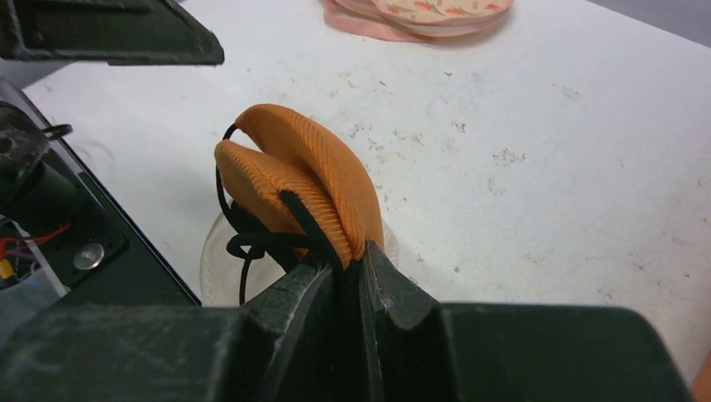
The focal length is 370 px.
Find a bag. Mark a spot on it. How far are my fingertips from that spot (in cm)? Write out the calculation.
Where the fingertips would meet: pixel (345, 245), depth ≈ 14.9 cm
Bag: pixel (388, 20), depth ≈ 53.9 cm
Forward = object depth − fingertip depth = 53.9 − 14.9 = 39.0 cm
Right of the fingertips ≈ 5.6 cm
Down from the fingertips ≈ -28.6 cm
Straight-line distance = √(forward² + right² + down²) = √(39.0² + 5.6² + (-28.6)²) = 48.7 cm
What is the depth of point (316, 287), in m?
0.090
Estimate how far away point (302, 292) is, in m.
0.087
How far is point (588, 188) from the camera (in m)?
0.399
